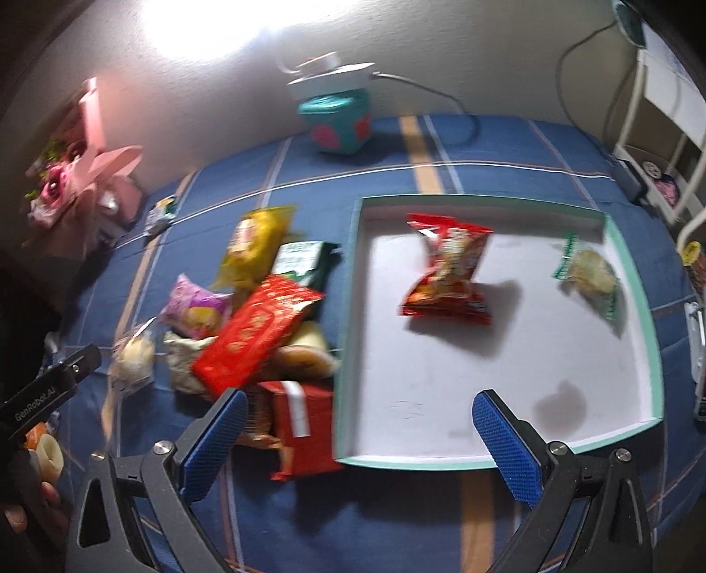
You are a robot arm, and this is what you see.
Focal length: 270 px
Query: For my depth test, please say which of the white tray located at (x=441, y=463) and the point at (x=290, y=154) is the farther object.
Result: the point at (x=290, y=154)
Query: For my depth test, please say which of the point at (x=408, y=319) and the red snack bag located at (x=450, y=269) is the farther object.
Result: the point at (x=408, y=319)
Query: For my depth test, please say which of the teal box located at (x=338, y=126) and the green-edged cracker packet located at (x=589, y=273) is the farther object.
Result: the teal box
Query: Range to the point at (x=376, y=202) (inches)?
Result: 10 inches
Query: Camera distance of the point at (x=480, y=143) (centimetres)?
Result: 31 centimetres
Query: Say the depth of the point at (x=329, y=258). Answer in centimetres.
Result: 26 centimetres
